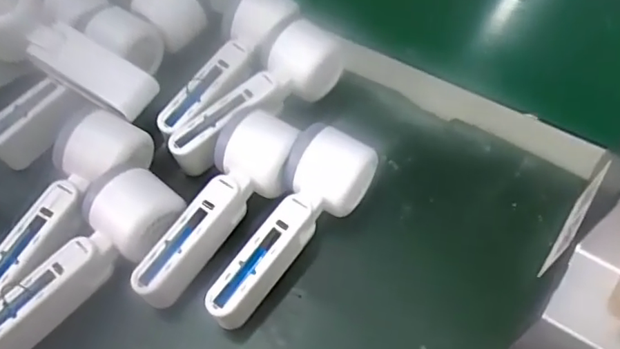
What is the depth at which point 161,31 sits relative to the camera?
0.484 m

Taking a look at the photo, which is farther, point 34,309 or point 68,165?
point 68,165

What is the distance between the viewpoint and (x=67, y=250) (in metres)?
0.366

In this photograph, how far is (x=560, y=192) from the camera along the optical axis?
0.431 m

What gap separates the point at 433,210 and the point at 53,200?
0.925 ft

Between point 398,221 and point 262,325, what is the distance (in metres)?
0.133

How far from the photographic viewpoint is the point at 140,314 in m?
0.390

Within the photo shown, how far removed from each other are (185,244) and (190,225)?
0.048ft

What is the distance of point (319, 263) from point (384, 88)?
171 mm

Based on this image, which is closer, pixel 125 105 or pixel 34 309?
pixel 34 309

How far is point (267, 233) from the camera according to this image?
1.241 ft

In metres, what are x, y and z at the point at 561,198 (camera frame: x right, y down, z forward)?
(0.197, 0.019, 0.428)

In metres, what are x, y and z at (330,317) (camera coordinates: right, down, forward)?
(0.015, 0.102, 0.387)

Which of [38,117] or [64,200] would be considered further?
[38,117]

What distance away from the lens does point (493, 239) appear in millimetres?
418

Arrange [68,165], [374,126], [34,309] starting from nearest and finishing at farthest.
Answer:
[34,309] < [68,165] < [374,126]

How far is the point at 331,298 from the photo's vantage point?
1.290 ft

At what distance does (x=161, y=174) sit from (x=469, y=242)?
0.248 meters

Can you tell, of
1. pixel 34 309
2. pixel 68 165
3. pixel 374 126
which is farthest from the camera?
pixel 374 126

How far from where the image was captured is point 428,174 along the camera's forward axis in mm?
447

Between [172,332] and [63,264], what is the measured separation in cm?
8.7

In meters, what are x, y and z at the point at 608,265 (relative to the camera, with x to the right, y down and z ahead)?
(0.175, 0.053, 0.317)

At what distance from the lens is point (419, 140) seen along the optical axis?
1.509 feet
